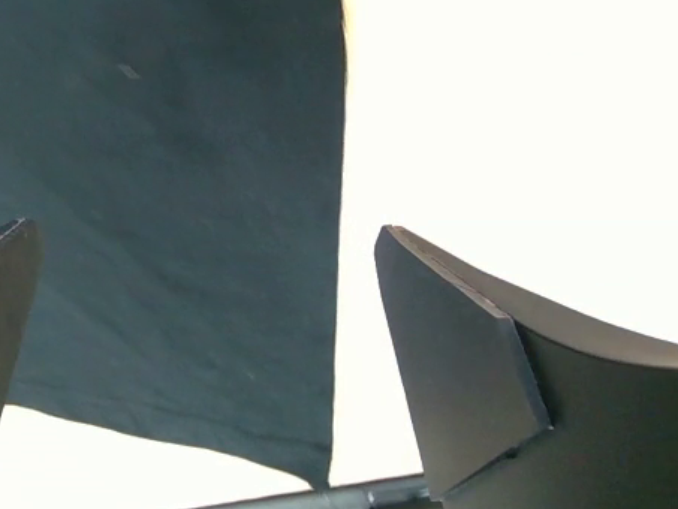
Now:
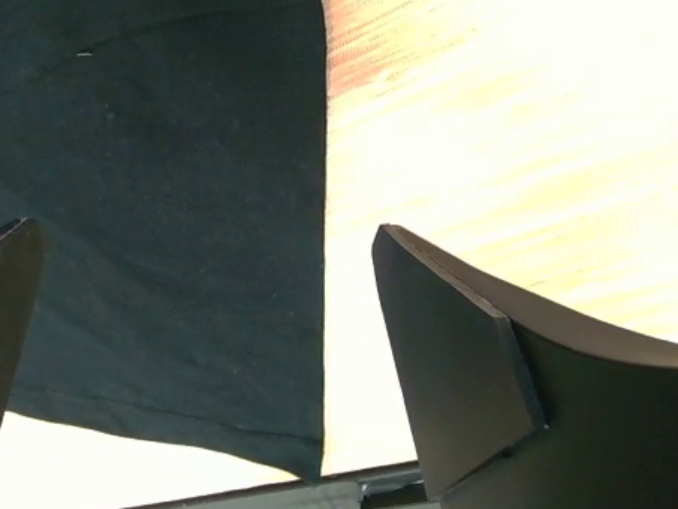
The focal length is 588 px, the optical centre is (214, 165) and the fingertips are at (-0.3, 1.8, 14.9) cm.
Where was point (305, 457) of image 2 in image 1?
[314, 462]
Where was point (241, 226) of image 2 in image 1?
[263, 235]
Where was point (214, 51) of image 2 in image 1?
[246, 71]
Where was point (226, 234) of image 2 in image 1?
[249, 242]
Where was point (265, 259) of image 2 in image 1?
[284, 267]
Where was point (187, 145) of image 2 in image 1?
[217, 157]
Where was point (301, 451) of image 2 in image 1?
[310, 456]
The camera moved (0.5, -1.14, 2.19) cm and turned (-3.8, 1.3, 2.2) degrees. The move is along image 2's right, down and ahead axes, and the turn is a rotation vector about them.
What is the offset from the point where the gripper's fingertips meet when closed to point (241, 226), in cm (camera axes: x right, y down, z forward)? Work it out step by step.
Match in image 1: (263, 235)
Lens distortion: small
Without the rotation = (263, 235) rotated by (3.8, -1.3, -2.2) degrees = (251, 194)
Parallax in y = 194 - 226 = -32 px
Pixels from centre = 194 - 165 = 29 px
Depth = (focal length · move down - pixels from centre · move ahead) / parallax = (588 · (-1.14) - 29 · 2.19) / (-32) = (-670.32 - 63.51) / (-32) = -733.83 / (-32) = 22.9 cm
Right of the camera = (x - centre x) · depth / focal length = (241 - 214) · 22.9 / 588 = 1.1 cm
Down from the camera = (y - centre y) · depth / focal length = (226 - 165) · 22.9 / 588 = 2.4 cm
Offset = (right, down, depth) - fingertips = (1.1, 2.4, 22.9) - (-0.3, 1.8, 14.9) = (1.4, 0.6, 8.0) cm
Between the fingers? no
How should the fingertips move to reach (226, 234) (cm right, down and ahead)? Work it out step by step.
Match in image 1: (249, 242)
Lens distortion: small
Without the rotation = (249, 242) rotated by (3.8, -1.3, -2.2) degrees = (238, 201)
Parallax in y = 201 - 234 = -33 px
Pixels from centre = 201 - 165 = 36 px
Depth = (focal length · move down - pixels from centre · move ahead) / parallax = (588 · (-1.14) - 36 · 2.19) / (-33) = (-670.32 - 78.84) / (-33) = -749.16 / (-33) = 22.7 cm
Right of the camera = (x - centre x) · depth / focal length = (226 - 214) · 22.7 / 588 = 0.5 cm
Down from the camera = (y - centre y) · depth / focal length = (234 - 165) · 22.7 / 588 = 2.7 cm
Offset = (right, down, depth) - fingertips = (0.5, 2.7, 22.7) - (-0.3, 1.8, 14.9) = (0.8, 0.9, 7.8) cm
Between the fingers? no
